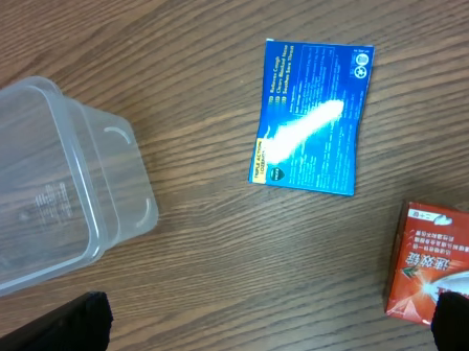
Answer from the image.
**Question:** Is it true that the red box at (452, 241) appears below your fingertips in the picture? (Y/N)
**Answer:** N

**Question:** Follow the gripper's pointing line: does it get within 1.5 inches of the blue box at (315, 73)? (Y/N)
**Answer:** N

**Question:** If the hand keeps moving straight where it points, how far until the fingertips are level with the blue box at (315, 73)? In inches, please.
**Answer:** 7.6

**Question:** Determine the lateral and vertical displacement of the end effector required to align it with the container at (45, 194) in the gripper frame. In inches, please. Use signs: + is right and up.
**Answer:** -9.0, -3.1

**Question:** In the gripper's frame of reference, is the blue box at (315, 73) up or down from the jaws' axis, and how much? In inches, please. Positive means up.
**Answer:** 1.7

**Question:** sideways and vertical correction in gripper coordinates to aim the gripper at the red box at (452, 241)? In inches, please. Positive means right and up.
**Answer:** 5.1, -2.4

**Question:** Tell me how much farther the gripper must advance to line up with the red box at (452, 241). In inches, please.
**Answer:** 5.0

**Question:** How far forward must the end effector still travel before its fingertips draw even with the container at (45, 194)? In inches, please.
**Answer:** 9.3

